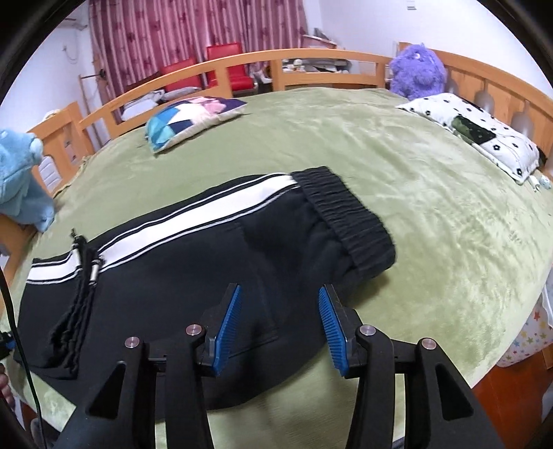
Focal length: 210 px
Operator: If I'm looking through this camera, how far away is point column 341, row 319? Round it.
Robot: 0.09 metres
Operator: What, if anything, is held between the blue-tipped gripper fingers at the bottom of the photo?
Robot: Nothing is clearly held
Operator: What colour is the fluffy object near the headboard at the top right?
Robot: The fluffy object is purple.
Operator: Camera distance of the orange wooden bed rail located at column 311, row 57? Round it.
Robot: 0.81 metres
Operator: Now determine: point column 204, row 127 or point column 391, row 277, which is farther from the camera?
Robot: point column 204, row 127
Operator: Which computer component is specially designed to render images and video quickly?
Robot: The graphics processor (GPU)
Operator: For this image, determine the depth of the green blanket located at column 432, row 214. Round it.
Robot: 0.26 metres
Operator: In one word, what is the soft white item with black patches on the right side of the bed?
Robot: Pillow
